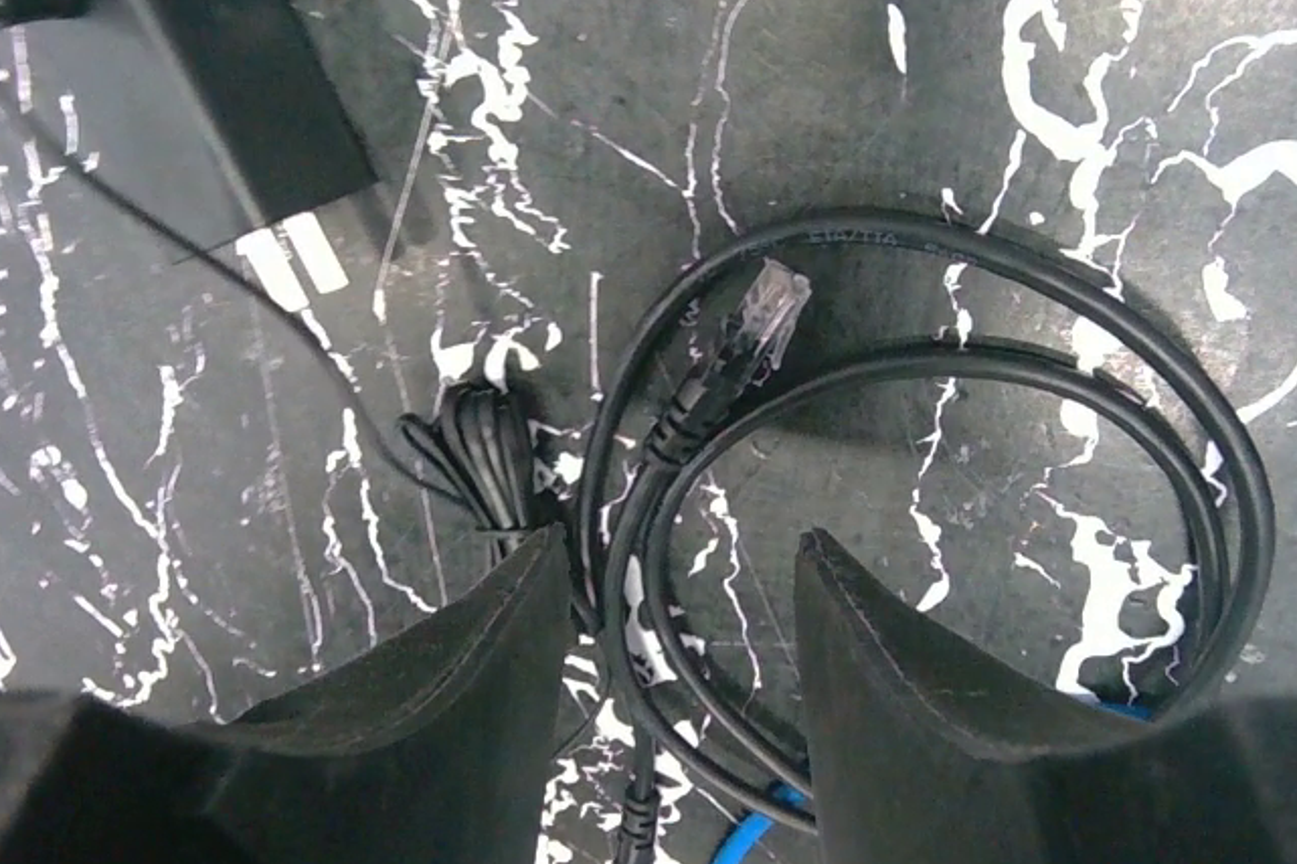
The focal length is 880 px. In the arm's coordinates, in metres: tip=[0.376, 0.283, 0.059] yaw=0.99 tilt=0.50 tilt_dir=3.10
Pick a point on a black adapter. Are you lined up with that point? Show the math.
Black adapter: at (187, 65)
Spot straight below the gripper: (693, 455)
Error right in the image ≈ -0.077 m
Error up in the image ≈ 0.074 m
Image right, in the arm's axes = (cos(yaw), sin(yaw)) = (cos(0.99), sin(0.99)) = (0.549, 0.836)
Image up, in the arm's axes = (-sin(yaw), cos(yaw)) = (-0.836, 0.549)
Move = error right * image right + error up * image up = -0.077 * (0.549, 0.836) + 0.074 * (-0.836, 0.549) = (-0.104, -0.024) m
New position = tip + move = (0.376, 0.283) + (-0.104, -0.024) = (0.272, 0.259) m
Distance to move = sqrt((-0.104)^2 + (-0.024)^2) = 0.107 m
Lined up (within 0.02 m)? 0.107 >= 0.02, so no
